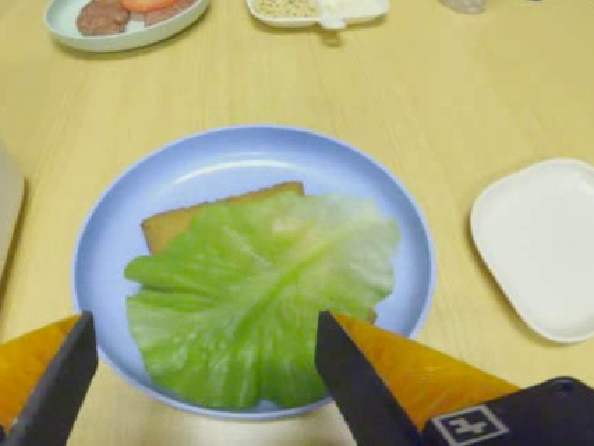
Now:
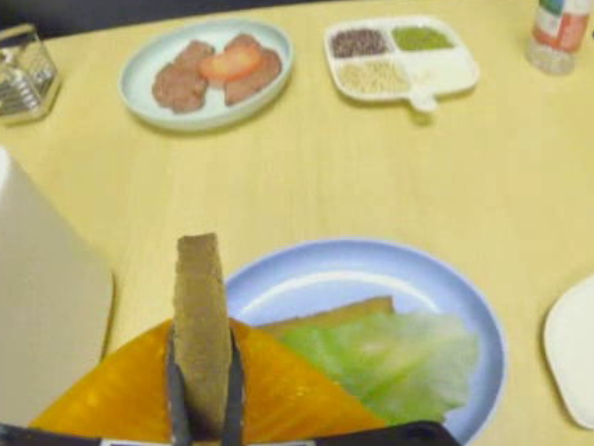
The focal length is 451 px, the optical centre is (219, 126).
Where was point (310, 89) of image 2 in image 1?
[226, 18]
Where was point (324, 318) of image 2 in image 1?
[234, 202]
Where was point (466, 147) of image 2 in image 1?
[375, 65]
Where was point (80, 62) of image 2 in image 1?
[10, 7]
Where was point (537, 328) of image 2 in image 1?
[462, 219]
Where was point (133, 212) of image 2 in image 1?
[50, 124]
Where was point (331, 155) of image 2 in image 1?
[242, 70]
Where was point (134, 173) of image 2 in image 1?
[54, 92]
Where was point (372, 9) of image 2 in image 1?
out of view
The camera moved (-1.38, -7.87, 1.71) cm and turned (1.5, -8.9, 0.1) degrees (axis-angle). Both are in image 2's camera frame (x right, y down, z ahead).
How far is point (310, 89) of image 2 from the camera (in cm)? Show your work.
Match in image 1: (226, 18)
Lens distortion: too large to triangulate
Depth ~ 47.4 cm
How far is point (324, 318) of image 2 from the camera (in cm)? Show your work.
Match in image 1: (234, 202)
Lens distortion: too large to triangulate
Depth ~ 25.3 cm
